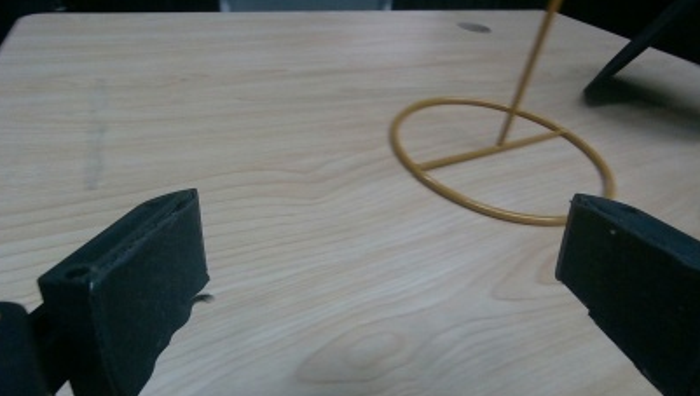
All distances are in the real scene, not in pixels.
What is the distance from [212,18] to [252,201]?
35.7cm

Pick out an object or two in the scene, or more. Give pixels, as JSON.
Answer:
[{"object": "base ring", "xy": [501, 159]}]

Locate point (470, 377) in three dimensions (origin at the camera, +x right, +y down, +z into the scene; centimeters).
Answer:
(4.7, 7.0, 14.9)

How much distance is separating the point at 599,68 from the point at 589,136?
0.210 metres

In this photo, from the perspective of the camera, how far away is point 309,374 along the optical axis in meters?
0.144

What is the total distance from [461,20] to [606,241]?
585 mm

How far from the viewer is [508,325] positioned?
0.555 ft

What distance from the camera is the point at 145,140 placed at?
0.821ft

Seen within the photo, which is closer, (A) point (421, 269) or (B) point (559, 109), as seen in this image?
(A) point (421, 269)

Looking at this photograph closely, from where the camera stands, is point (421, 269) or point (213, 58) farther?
point (213, 58)

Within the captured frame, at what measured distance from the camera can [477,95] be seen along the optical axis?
1.190ft

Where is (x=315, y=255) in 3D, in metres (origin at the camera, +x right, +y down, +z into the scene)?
(-0.017, 0.029, 0.189)

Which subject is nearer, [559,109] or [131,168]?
[131,168]

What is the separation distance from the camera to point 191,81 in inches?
12.79

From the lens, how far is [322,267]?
18.4cm

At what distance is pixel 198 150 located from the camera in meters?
0.247

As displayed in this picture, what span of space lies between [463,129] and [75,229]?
267 mm

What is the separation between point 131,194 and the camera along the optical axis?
20.9cm
